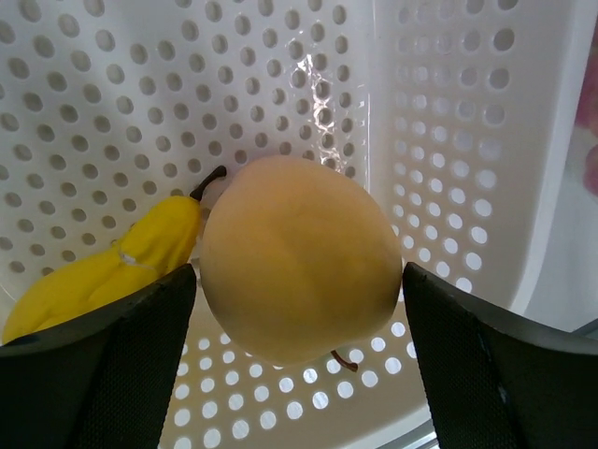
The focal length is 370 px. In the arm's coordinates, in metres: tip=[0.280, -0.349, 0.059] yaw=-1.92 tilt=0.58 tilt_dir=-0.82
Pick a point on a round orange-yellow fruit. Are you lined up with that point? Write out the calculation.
Round orange-yellow fruit: at (293, 253)
Spot straight below the gripper: (297, 270)
Offset right in the image ≈ -0.008 m
Offset up in the image ≈ 0.019 m
Image right, in the arm's axes = (cos(yaw), sin(yaw)) = (cos(-1.92), sin(-1.92)) = (-0.342, -0.940)
Image up, in the arm's axes = (-sin(yaw), cos(yaw)) = (0.940, -0.342)
Move = offset right × image right + offset up × image up = -0.008 × (-0.342, -0.940) + 0.019 × (0.940, -0.342) = (0.021, 0.001) m
Goal = tip + move = (0.280, -0.349) + (0.021, 0.001) = (0.301, -0.348) m
Distance to move = √(0.021² + 0.001²) = 0.021 m
Lined up (within 0.02 m)? 0.021 ≥ 0.02, so no
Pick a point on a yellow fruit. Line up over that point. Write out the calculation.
Yellow fruit: at (140, 253)
Spot straight below the gripper: (297, 270)
Offset right in the image ≈ -0.060 m
Offset up in the image ≈ 0.012 m
Image right, in the arm's axes = (cos(yaw), sin(yaw)) = (cos(-1.92), sin(-1.92)) = (-0.342, -0.940)
Image up, in the arm's axes = (-sin(yaw), cos(yaw)) = (0.940, -0.342)
Move = offset right × image right + offset up × image up = -0.060 × (-0.342, -0.940) + 0.012 × (0.940, -0.342) = (0.032, 0.052) m
Goal = tip + move = (0.280, -0.349) + (0.032, 0.052) = (0.312, -0.297) m
Distance to move = √(0.032² + 0.052²) = 0.061 m
Lined up already (within 0.02 m)? 0.061 ≥ 0.02, so no
